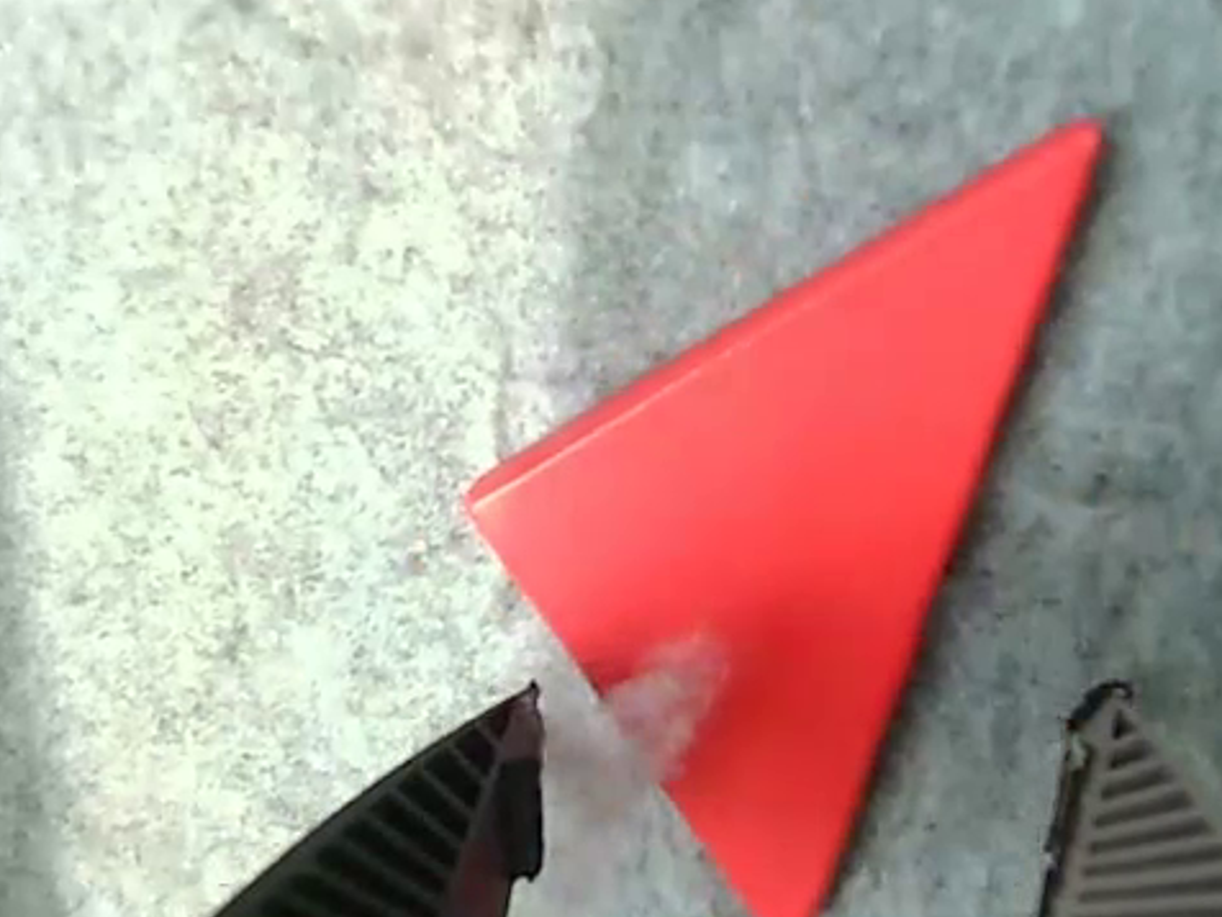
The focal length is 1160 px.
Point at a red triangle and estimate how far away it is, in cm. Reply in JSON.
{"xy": [815, 502], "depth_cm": 11.8}
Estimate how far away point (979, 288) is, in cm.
10.7
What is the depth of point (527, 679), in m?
0.138
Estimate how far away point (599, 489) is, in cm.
12.1
